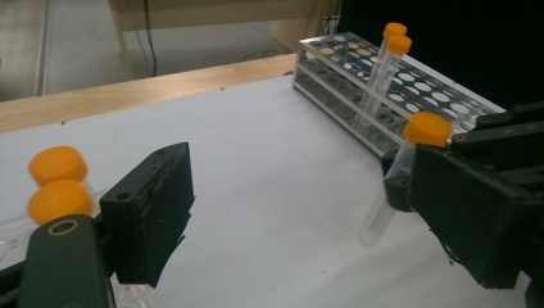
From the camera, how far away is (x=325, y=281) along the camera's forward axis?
222mm

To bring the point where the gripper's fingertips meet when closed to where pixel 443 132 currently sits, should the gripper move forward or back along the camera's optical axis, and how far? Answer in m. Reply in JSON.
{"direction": "forward", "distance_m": 0.028}

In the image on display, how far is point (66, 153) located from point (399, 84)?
318 mm

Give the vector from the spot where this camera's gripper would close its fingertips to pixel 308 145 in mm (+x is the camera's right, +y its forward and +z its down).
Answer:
(34, 225, -12)

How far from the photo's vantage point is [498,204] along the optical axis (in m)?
0.07

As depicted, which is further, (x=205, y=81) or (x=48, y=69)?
(x=48, y=69)

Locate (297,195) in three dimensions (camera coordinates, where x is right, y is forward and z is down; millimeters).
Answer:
(25, 281, 42)

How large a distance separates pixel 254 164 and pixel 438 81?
9.45 inches

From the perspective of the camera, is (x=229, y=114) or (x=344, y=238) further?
(x=229, y=114)

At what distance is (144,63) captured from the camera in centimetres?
166.2

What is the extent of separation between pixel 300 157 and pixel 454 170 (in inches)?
9.54

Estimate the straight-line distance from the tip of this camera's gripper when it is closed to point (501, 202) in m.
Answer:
0.07

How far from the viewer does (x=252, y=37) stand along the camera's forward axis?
2250 mm

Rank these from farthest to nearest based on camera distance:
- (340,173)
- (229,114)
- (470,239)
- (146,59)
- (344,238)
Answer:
(146,59), (229,114), (340,173), (344,238), (470,239)

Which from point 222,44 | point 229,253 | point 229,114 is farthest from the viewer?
point 222,44

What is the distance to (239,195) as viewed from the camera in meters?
0.27

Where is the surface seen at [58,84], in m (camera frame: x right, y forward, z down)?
(-1.195, 1.545, -0.393)

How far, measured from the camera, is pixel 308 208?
0.890ft

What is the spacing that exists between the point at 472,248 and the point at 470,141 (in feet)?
0.38

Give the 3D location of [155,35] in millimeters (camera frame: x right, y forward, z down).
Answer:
(-882, 2104, -904)

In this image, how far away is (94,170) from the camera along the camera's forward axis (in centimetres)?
27.7

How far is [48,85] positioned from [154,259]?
6.352 ft

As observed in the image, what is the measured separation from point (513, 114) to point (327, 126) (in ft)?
0.71

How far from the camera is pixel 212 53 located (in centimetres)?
198.0

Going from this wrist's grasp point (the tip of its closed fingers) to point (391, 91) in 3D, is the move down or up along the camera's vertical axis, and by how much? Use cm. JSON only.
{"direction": "up", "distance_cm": 7.1}

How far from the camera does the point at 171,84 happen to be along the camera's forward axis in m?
0.44

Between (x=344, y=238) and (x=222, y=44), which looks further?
(x=222, y=44)
